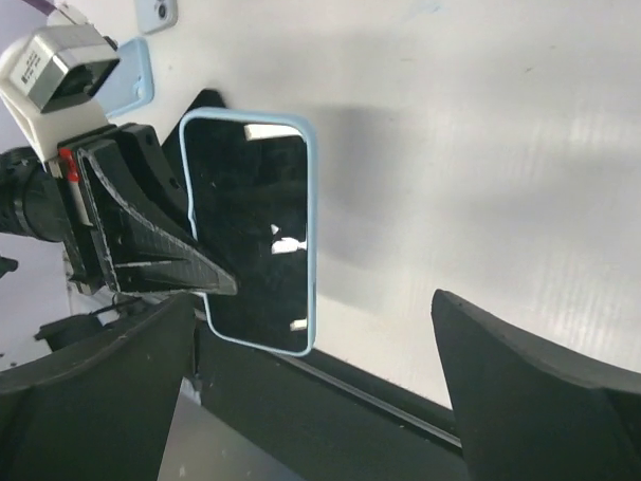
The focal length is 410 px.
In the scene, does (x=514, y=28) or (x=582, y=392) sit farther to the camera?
(x=514, y=28)

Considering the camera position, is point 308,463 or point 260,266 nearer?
point 260,266

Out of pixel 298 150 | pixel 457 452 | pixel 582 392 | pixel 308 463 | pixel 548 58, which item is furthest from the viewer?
pixel 308 463

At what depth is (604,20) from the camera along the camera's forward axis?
0.233m

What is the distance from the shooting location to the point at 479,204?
29.3cm

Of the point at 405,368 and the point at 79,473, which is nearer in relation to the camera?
the point at 79,473

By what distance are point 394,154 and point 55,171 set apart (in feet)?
0.753

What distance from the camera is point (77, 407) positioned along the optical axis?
76 mm

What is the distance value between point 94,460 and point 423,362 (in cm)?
30.0

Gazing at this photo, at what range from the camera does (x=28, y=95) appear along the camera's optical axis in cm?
21.5

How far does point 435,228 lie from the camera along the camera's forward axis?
316 millimetres

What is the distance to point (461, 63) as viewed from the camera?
28.3 cm

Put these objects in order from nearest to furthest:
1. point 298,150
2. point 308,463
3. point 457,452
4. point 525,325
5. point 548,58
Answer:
point 298,150
point 548,58
point 525,325
point 457,452
point 308,463

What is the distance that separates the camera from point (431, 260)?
323 mm

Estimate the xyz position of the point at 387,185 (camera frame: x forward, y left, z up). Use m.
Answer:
(0.334, -0.054, 0.044)

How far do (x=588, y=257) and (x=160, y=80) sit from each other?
18.59 inches

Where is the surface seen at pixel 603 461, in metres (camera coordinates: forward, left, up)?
(0.062, -0.043, -0.034)

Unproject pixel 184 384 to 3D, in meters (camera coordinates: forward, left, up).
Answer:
(0.576, 0.193, -0.204)

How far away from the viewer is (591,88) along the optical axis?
0.242m

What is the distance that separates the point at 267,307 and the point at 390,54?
0.208 m

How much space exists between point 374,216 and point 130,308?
1.488ft

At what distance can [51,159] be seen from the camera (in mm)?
229

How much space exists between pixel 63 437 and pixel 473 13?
309 mm
